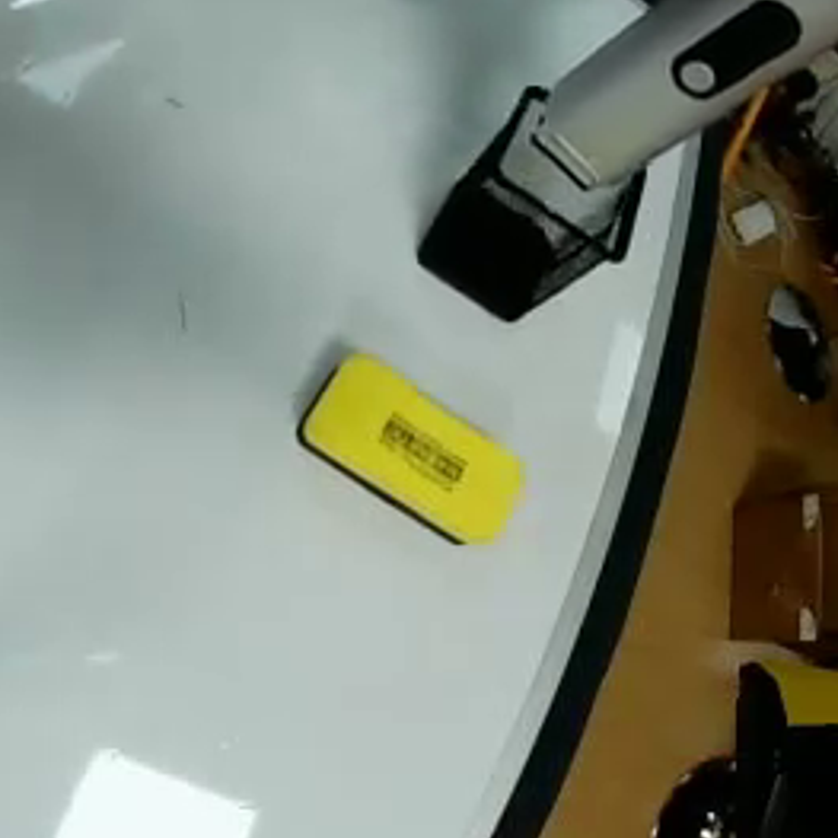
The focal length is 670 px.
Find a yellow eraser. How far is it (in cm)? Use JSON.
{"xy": [374, 422], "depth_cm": 31.7}
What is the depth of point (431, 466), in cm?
32.0
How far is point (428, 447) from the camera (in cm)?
32.1
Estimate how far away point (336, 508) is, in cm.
32.3
